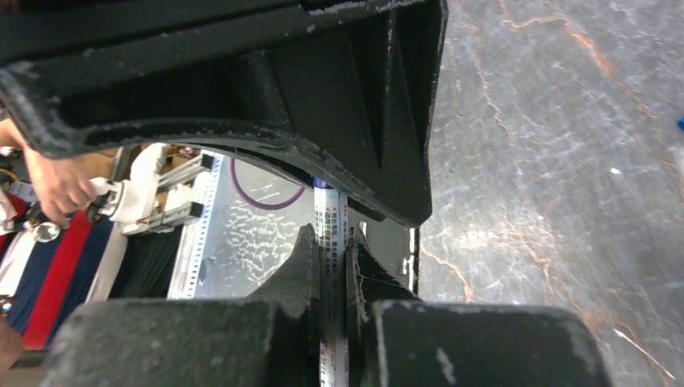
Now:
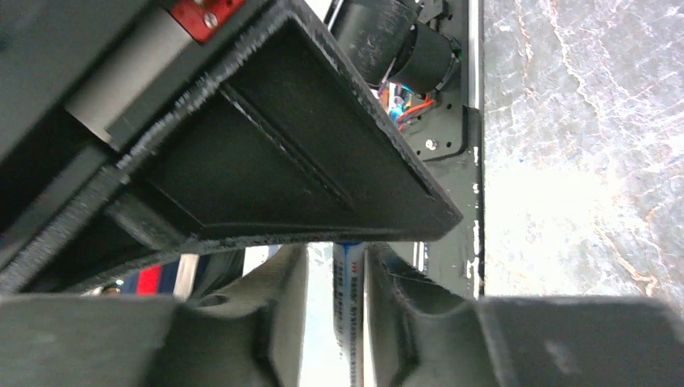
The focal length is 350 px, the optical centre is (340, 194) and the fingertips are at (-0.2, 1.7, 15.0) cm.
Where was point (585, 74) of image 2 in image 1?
[500, 105]
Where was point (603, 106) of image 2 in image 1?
[513, 128]
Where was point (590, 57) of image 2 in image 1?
[503, 92]
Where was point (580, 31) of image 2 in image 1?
[496, 73]
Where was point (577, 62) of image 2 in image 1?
[494, 96]
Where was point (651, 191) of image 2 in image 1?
[546, 192]
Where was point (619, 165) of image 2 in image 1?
[524, 173]
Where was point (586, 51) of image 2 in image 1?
[500, 88]
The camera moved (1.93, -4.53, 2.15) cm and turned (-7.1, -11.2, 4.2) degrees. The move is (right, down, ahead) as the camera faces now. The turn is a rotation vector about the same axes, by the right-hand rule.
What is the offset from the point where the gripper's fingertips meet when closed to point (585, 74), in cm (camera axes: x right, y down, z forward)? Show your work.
Match in image 1: (500, 105)
Lens distortion: small
Without the rotation = (500, 105) rotated by (7.1, 11.2, -4.2) degrees = (592, 26)
Shift in y = 26 - 74 = -48 px
Pixels from centre = 26 - 194 = -168 px
Depth = (focal length * move down - pixels from centre * move ahead) / shift = (350 * (-4.53) - (-168) * 2.15) / (-48) = (-1585.5 - (-361.2)) / (-48) = -1224.3 / (-48) = 25.5 cm
Right of the camera: about 18.1 cm
Down from the camera: about -8.9 cm
From the fingertips = (right, down, depth) - fingertips = (18.1, -8.9, 25.5) - (-0.2, 1.7, 15.0) = (18.3, -10.6, 10.5) cm
Would closing now pinch that exact spot? no
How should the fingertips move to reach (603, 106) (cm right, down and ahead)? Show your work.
Match in image 1: (513, 128)
Lens distortion: small
Without the rotation = (513, 128) rotated by (7.1, 11.2, -4.2) degrees = (609, 52)
Shift in y = 52 - 106 = -54 px
Pixels from centre = 52 - 194 = -142 px
Depth = (focal length * move down - pixels from centre * move ahead) / shift = (350 * (-4.53) - (-142) * 2.15) / (-54) = (-1585.5 - (-305.3)) / (-54) = -1280.2 / (-54) = 23.7 cm
Right of the camera: about 18.1 cm
Down from the camera: about -6.1 cm
From the fingertips = (right, down, depth) - fingertips = (18.1, -6.1, 23.7) - (-0.2, 1.7, 15.0) = (18.3, -7.8, 8.7) cm
Would closing now pinch that exact spot? no
